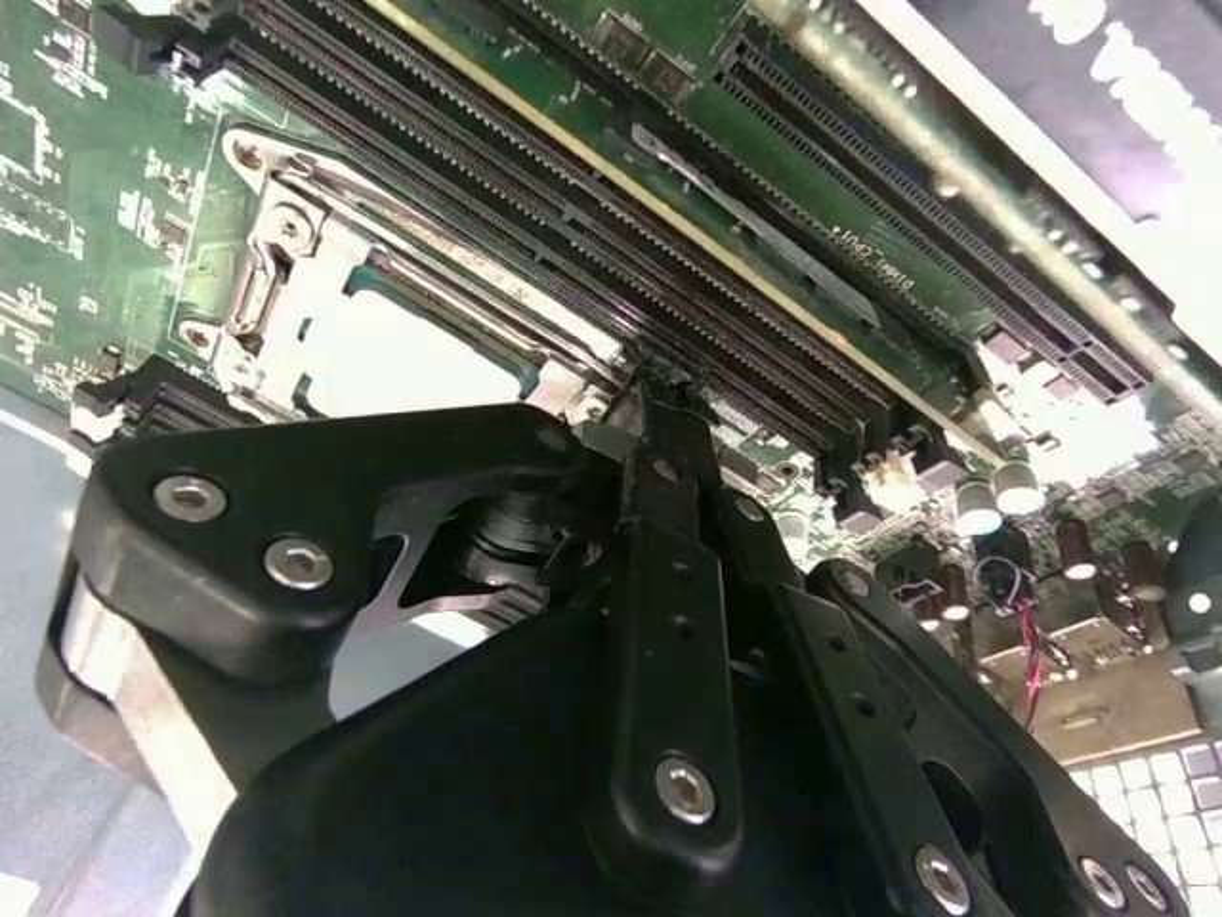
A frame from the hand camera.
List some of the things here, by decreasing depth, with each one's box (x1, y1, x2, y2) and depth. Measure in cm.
- cylindrical capacitor: [911, 596, 943, 632]; 18.1 cm
- cylindrical capacitor: [938, 562, 970, 623]; 17.9 cm
- cylindrical capacitor: [773, 512, 810, 541]; 17.7 cm
- cylindrical capacitor: [1121, 541, 1167, 602]; 16.2 cm
- red wire: [1018, 600, 1043, 732]; 15.8 cm
- cylindrical capacitor: [1056, 518, 1098, 581]; 15.7 cm
- cylindrical capacitor: [957, 478, 1002, 537]; 15.7 cm
- green motherboard: [0, 0, 1218, 558]; 15.6 cm
- cylindrical capacitor: [993, 458, 1044, 516]; 15.1 cm

